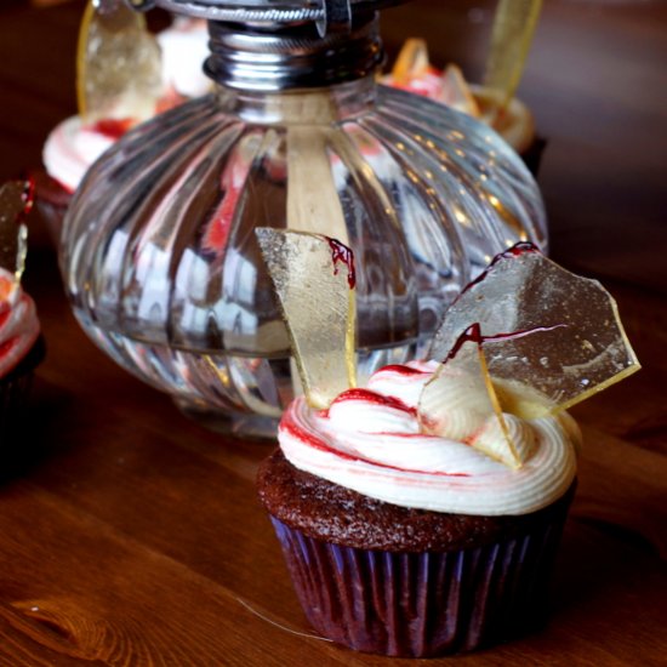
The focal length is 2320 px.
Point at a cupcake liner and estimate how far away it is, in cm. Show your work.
Location: (422, 592)
Edges: (298, 594), (546, 587)
Apparent span = sqrt((546 - 298)**2 + (594 - 587)**2) = 248 px
Actual span ~ 5.9 cm
Distance = focal length * actual span / apparent span = 2320 * 5.9 / 248 = 55.2 cm
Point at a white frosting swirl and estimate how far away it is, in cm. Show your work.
Location: (422, 460)
Edges: (281, 426), (573, 477)
Apparent span = sqrt((573 - 281)**2 + (477 - 426)**2) = 296 px
Actual span ~ 6.9 cm
Distance = focal length * actual span / apparent span = 2320 * 6.9 / 296 = 54.1 cm
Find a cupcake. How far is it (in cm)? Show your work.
Location: (443, 465)
Edges: (334, 639), (566, 272)
Apparent span = sqrt((566 - 334)**2 + (639 - 272)**2) = 434 px
Actual span ~ 10.2 cm
Distance = focal length * actual span / apparent span = 2320 * 10.2 / 434 = 54.5 cm
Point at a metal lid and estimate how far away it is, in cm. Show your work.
Location: (292, 55)
Edges: (206, 61), (383, 51)
Apparent span = sqrt((383 - 206)**2 + (61 - 51)**2) = 177 px
Actual span ~ 4.8 cm
Distance = focal length * actual span / apparent span = 2320 * 4.8 / 177 = 62.9 cm
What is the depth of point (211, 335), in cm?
63.2
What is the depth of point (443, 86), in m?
0.798
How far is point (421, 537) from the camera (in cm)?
53.4
